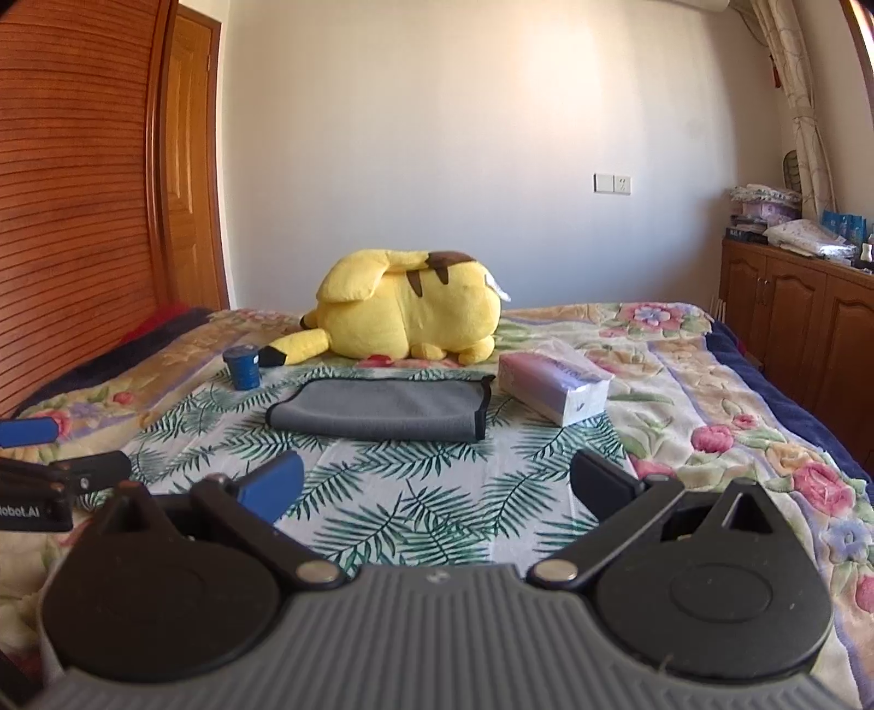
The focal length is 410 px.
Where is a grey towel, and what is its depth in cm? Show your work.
Pixel: (371, 410)
Opposite edges: (267, 412), (486, 408)
Span in pixels = √((486 - 267)² + (412 - 408)²) = 219 px
Actual span ≈ 29.8 cm
Depth = focal length · actual span / span in pixels = 410 · 29.8 / 219 = 55.8 cm
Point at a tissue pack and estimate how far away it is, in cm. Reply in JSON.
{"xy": [556, 380], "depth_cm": 50.9}
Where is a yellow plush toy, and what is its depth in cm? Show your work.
Pixel: (396, 304)
Opposite edges: (383, 250), (384, 355)
Span in pixels = √((384 - 383)² + (355 - 250)²) = 105 px
Actual span ≈ 21.5 cm
Depth = focal length · actual span / span in pixels = 410 · 21.5 / 105 = 84.0 cm
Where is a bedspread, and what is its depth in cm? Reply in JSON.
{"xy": [496, 499], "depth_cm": 38.3}
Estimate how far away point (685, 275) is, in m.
1.60
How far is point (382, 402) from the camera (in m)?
0.57
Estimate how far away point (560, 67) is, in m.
1.38
